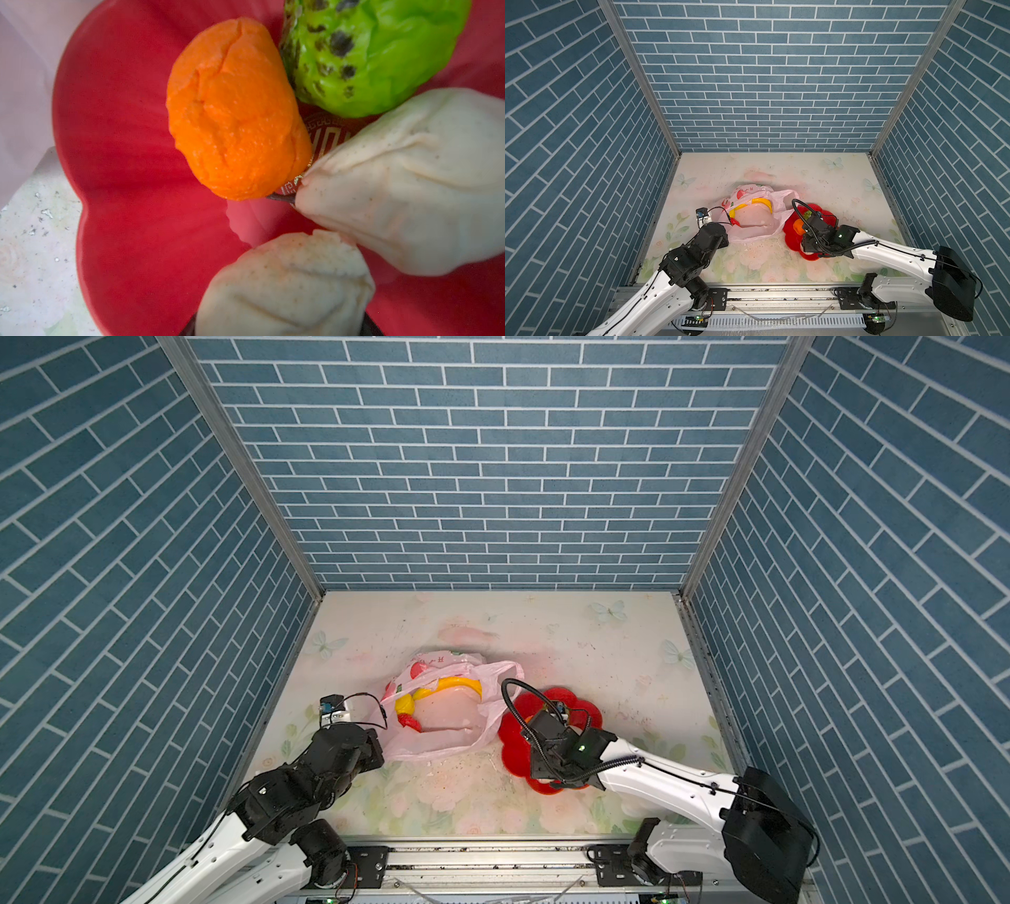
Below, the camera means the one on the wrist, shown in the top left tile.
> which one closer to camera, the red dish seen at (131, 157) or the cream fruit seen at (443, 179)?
the cream fruit
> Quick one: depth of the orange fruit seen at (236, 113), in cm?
about 7.8 cm
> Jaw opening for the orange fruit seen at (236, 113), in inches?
about 1.8 in
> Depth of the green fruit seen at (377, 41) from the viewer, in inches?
about 2.7 in
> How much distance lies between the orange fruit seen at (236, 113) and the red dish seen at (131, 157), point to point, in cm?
about 7.8 cm
